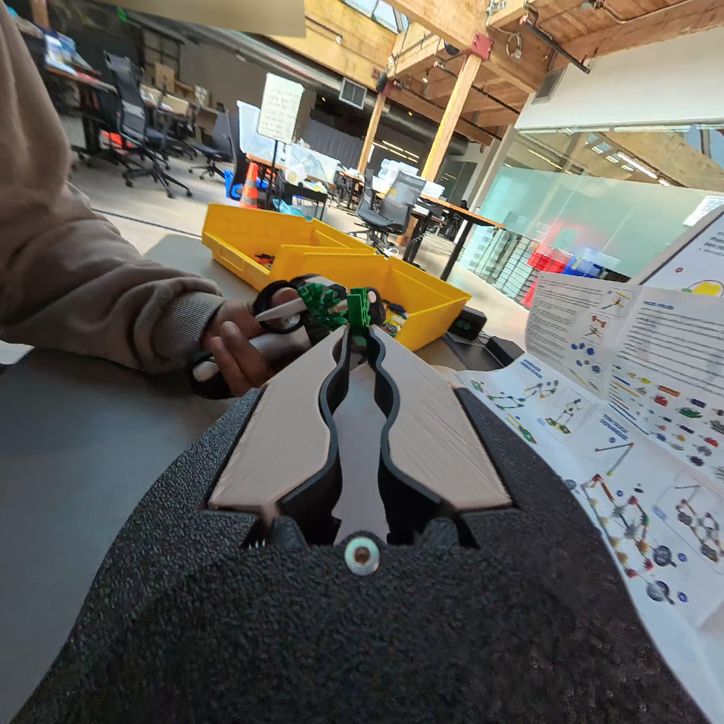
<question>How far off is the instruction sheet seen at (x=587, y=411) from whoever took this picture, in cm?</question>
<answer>The instruction sheet seen at (x=587, y=411) sits about 39.5cm away.</answer>
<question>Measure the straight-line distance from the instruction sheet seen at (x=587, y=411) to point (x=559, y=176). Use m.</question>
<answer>Around 5.601m, point to point.</answer>
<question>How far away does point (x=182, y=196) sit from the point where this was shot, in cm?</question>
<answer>Its depth is about 361.9cm.</answer>
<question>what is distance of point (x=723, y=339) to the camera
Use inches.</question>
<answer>It's about 10.3in away.</answer>
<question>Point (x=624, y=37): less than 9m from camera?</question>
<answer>yes</answer>
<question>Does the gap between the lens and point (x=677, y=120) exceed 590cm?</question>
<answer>no</answer>
